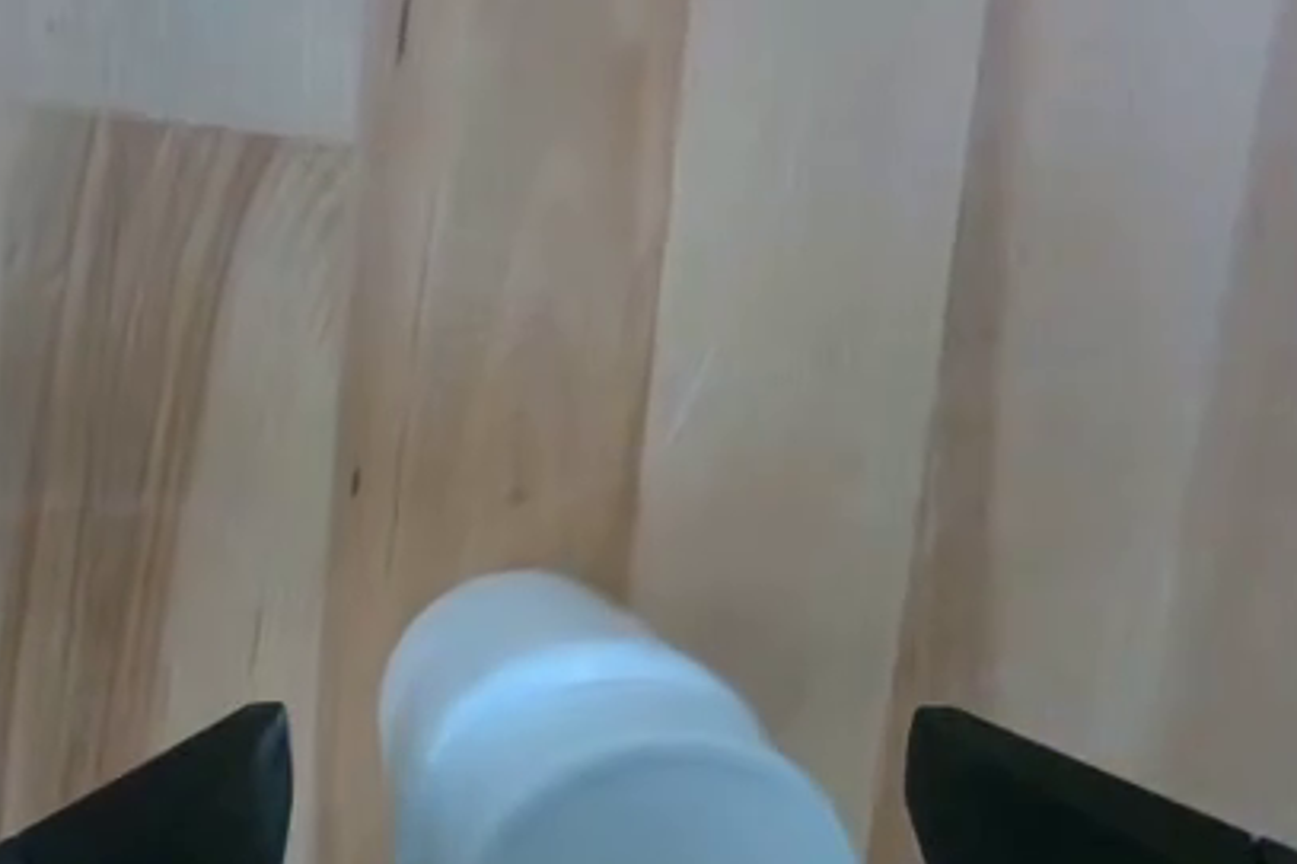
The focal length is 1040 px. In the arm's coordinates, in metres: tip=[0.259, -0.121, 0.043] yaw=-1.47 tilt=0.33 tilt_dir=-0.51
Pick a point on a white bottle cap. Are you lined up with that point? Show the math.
White bottle cap: at (626, 862)
Where the gripper would land: (607, 751)
Error right in the picture ≈ -0.008 m
Error up in the picture ≈ 0.000 m
Picture right, in the arm's axes = (cos(yaw), sin(yaw)) = (cos(-1.47), sin(-1.47)) = (0.101, -0.995)
Picture up, in the arm's axes = (-sin(yaw), cos(yaw)) = (0.995, 0.101)
Move = error right · picture right + error up · picture up = -0.008 · (0.101, -0.995) + 0.000 · (0.995, 0.101) = (-0.001, 0.008) m
Goal = tip + move = (0.259, -0.121) + (-0.001, 0.008) = (0.258, -0.113) m
Length of the move = √((-0.001)² + 0.008²) = 0.008 m
Lined up (within 0.02 m)? 0.008 < 0.02, so yes
